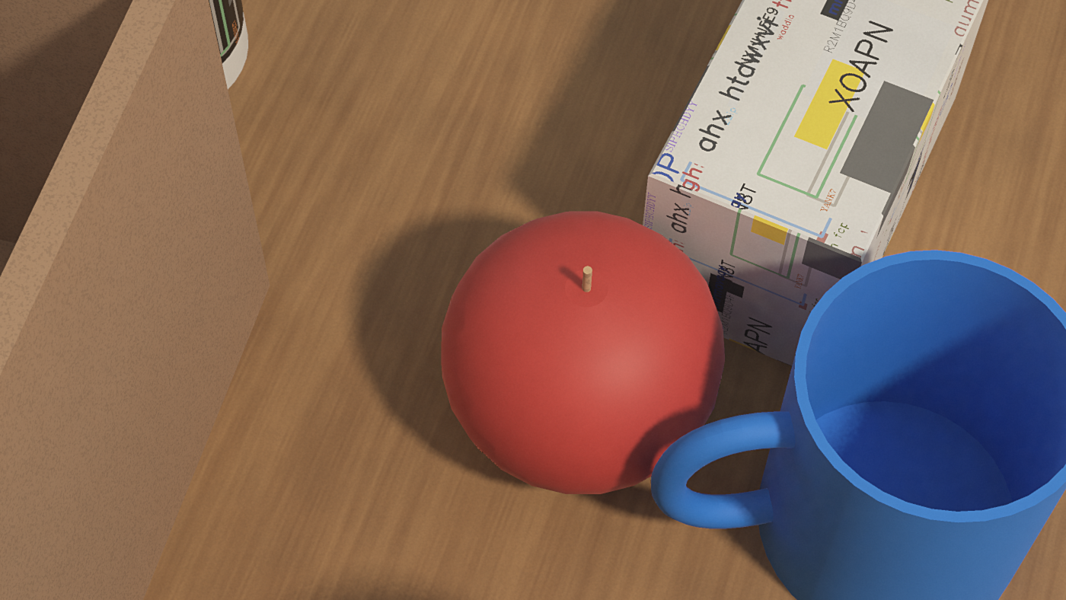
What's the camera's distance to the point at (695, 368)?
approx. 0.569 meters
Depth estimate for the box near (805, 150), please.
approx. 0.587 meters
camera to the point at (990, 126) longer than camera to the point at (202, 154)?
yes
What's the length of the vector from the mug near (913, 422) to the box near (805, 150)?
approx. 0.098 meters
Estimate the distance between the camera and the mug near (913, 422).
approx. 0.624 meters
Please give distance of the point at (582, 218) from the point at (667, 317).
approx. 0.041 meters
